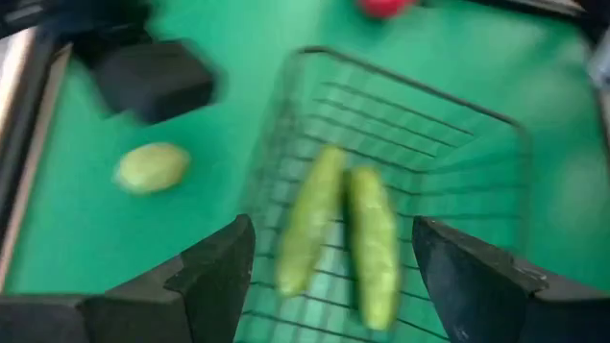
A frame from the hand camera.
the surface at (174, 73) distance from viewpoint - 0.164 m
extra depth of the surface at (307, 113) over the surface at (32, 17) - 0.186 m
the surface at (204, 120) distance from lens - 0.344 m
